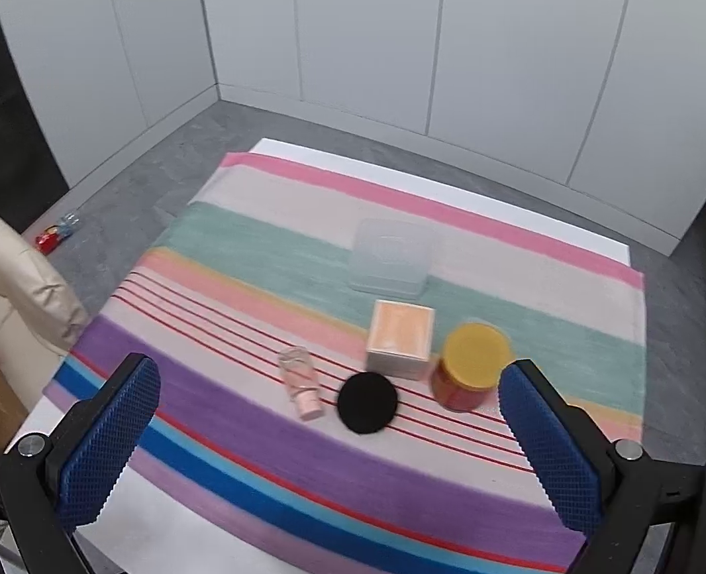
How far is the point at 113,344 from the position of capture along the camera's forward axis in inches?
14.16

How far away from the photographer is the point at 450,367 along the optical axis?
0.298 m

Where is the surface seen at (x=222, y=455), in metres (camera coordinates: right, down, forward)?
(-0.106, 0.143, 0.308)

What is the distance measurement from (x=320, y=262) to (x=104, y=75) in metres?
1.120

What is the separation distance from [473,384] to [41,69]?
4.150 ft

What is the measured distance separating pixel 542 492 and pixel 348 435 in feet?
0.580

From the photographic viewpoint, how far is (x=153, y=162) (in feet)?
4.145

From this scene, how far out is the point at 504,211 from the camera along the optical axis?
1.580 ft

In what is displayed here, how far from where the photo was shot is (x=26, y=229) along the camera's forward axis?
0.967 meters

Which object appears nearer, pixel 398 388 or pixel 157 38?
pixel 398 388

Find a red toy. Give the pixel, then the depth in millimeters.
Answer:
(49, 239), 990 millimeters

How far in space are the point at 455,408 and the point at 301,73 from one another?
126.8 centimetres

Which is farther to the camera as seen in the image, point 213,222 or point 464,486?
point 213,222

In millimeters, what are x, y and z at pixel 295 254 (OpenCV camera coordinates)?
(-62, -34, 436)

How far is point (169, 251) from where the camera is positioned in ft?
1.423

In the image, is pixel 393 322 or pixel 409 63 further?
pixel 409 63

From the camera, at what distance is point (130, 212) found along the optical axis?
111.8 centimetres

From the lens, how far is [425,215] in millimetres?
475
